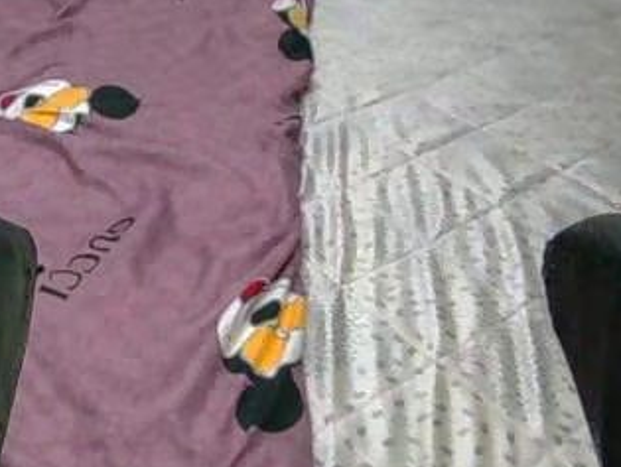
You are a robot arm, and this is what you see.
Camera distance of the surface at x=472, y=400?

Approximately 0.541 meters

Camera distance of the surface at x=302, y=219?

Approximately 0.637 meters

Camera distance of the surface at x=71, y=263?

Approximately 0.554 meters

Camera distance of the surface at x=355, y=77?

Approximately 0.852 meters

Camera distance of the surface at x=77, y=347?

Approximately 0.497 meters

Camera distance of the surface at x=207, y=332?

Approximately 0.519 meters

